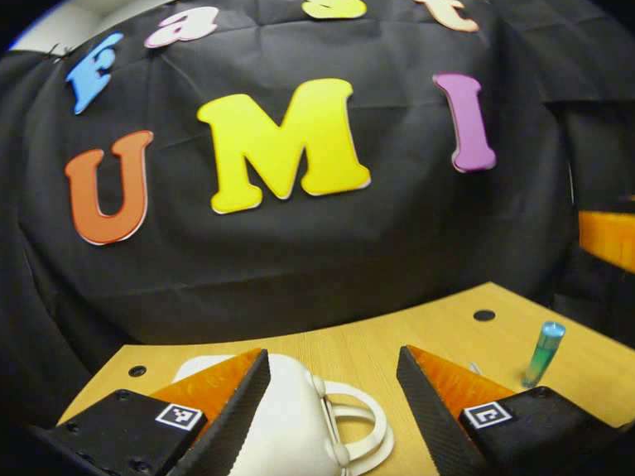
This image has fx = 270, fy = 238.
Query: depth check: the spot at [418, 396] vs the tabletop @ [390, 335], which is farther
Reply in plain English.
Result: Probably the tabletop @ [390, 335].
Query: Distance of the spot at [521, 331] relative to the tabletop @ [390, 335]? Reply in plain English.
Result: They're about 284 mm apart.
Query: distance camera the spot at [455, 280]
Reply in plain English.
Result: It's 619 mm away.
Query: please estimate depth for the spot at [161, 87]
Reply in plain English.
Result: Roughly 454 mm from the viewpoint.
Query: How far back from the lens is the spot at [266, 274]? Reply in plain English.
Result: Its depth is about 551 mm.
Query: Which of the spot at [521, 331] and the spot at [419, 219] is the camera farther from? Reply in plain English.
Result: Looks like the spot at [419, 219].
